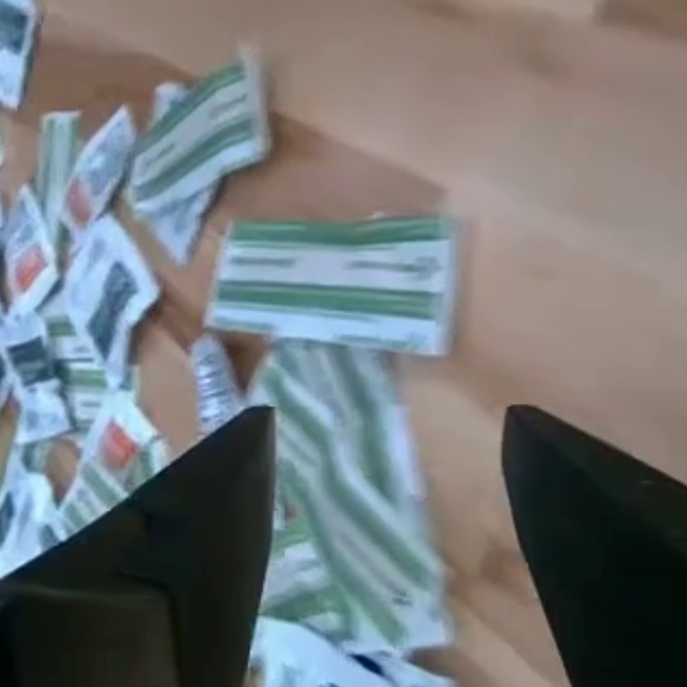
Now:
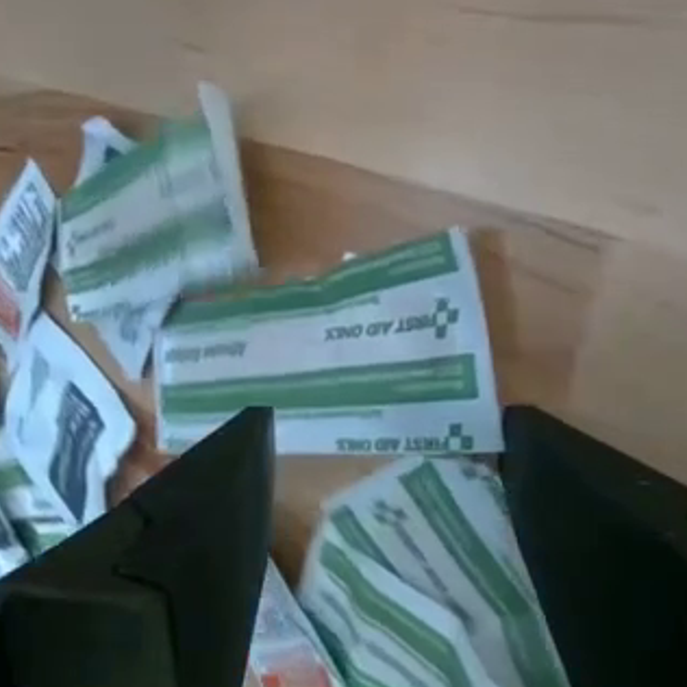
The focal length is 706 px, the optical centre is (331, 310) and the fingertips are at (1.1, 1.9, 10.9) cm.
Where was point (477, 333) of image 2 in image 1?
[448, 281]
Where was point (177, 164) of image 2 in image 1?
[220, 98]
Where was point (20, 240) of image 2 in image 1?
[102, 159]
